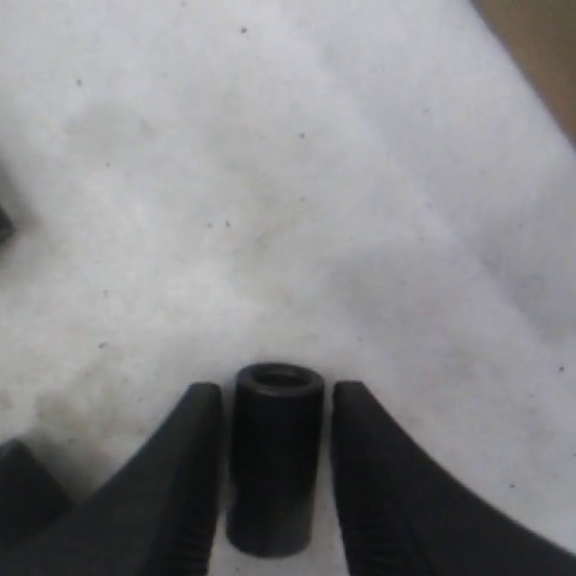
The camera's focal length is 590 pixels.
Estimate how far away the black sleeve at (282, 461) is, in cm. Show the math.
Actual span ≈ 1.7 cm
Endpoints: (228, 455), (317, 465)
Span in the image = √((317 − 228)² + (465 − 455)²) = 90 px
Distance from the camera = focal length × actual span ÷ span in the image = 590 × 1.7 ÷ 90 = 11.1 cm
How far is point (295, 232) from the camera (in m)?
0.121
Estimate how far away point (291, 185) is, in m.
0.120
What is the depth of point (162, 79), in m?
0.115
